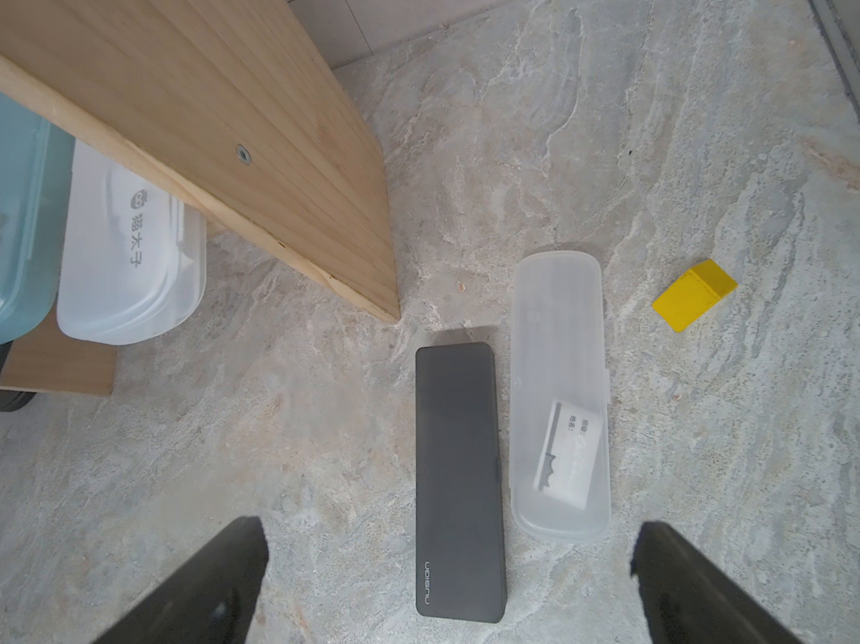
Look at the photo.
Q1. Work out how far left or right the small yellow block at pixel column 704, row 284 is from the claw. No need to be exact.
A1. Estimate: 19 cm right.

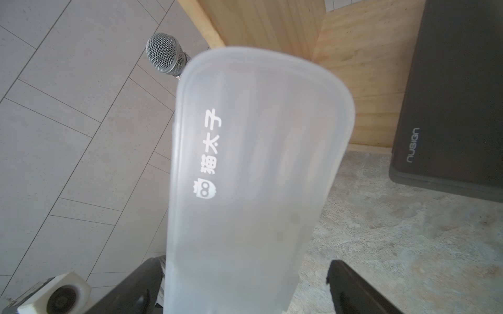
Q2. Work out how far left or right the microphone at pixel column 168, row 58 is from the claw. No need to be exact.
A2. Estimate: 11 cm left.

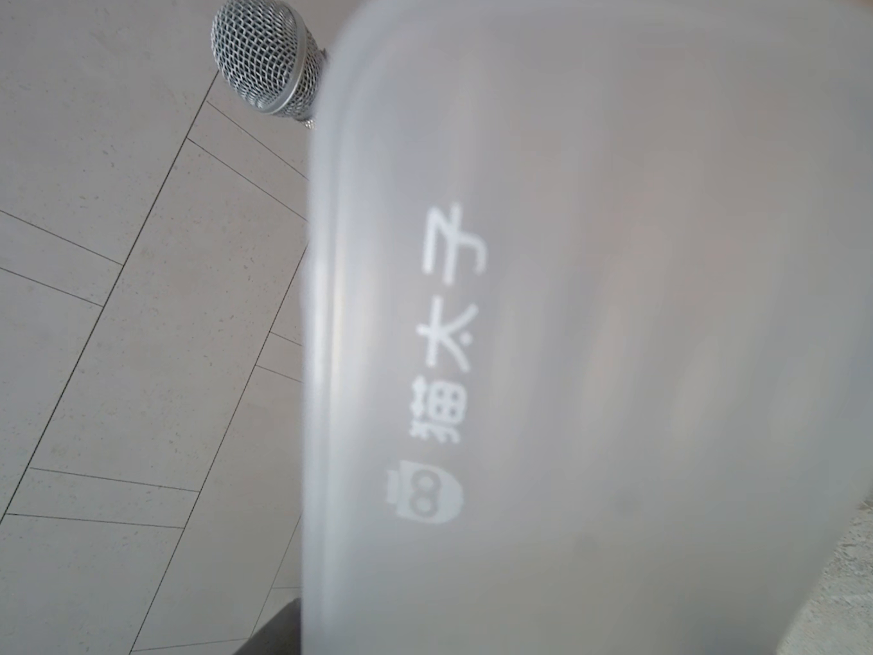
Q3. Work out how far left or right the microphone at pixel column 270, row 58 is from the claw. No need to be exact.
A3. Estimate: 12 cm left.

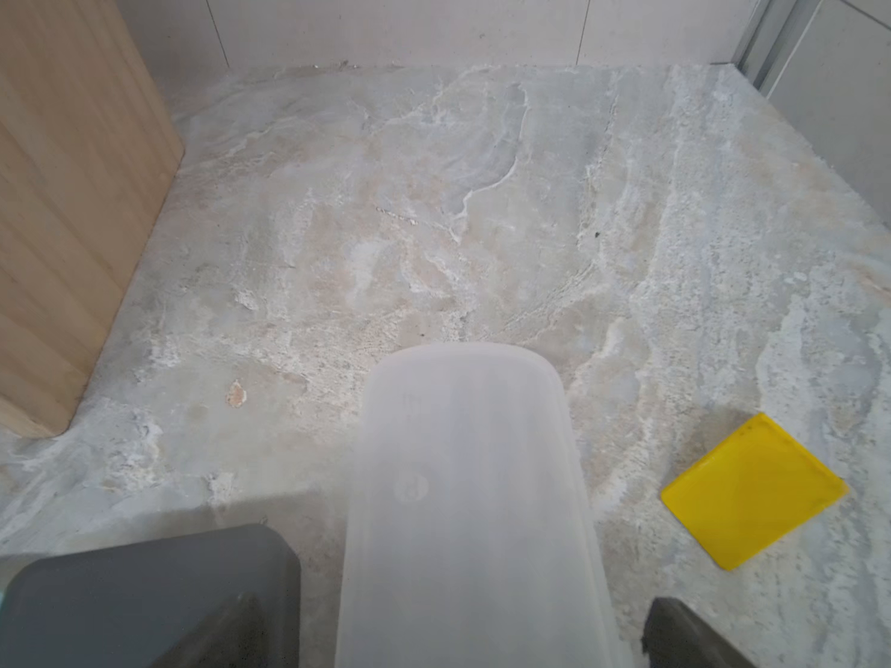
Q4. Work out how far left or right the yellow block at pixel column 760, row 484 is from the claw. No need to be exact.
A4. Estimate: 10 cm right.

